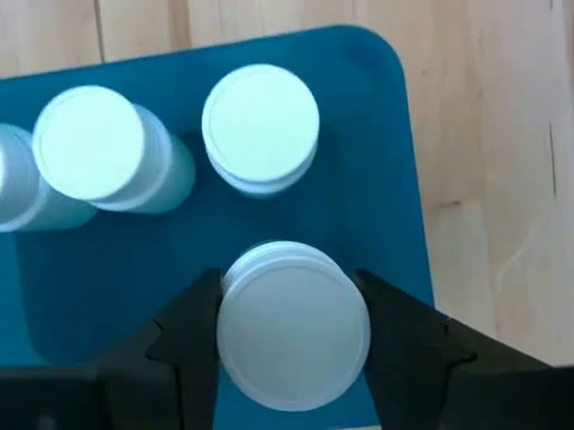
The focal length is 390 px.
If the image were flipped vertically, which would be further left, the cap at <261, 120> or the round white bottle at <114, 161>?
the round white bottle

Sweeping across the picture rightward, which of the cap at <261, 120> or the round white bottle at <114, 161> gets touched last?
the cap

